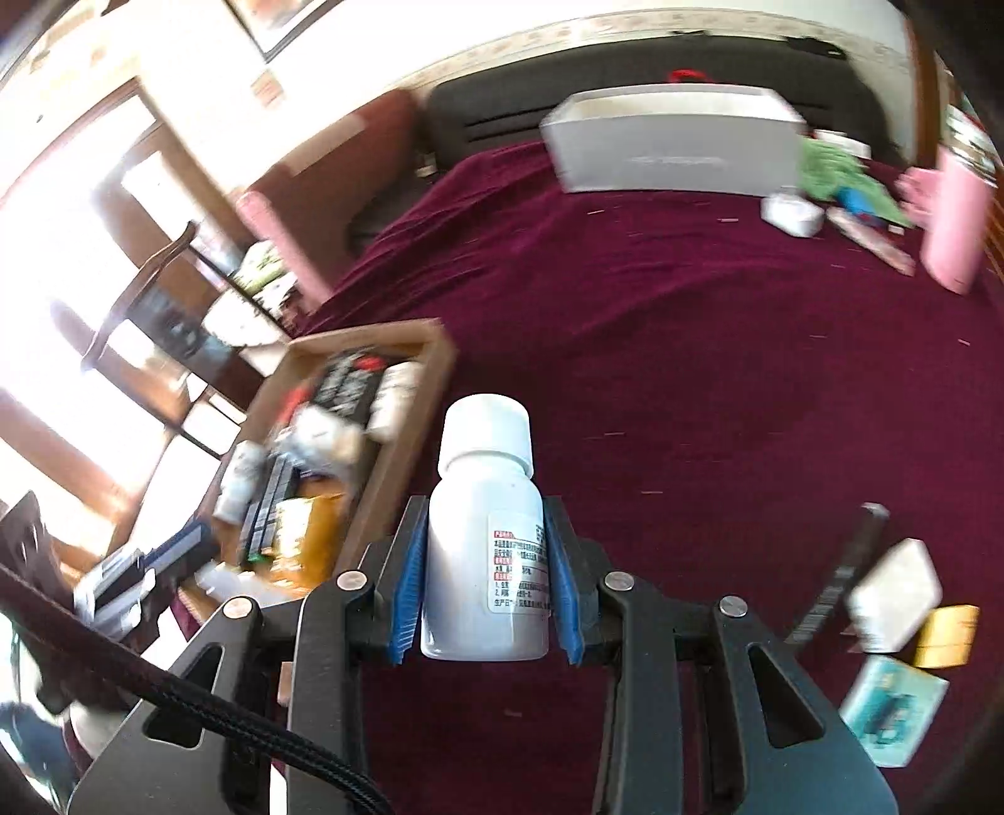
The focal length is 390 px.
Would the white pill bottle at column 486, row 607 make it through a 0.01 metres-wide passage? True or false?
False.
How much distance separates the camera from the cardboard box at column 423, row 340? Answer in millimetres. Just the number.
306
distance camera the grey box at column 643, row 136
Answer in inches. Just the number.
11.6
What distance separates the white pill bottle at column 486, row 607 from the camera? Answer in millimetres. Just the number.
87
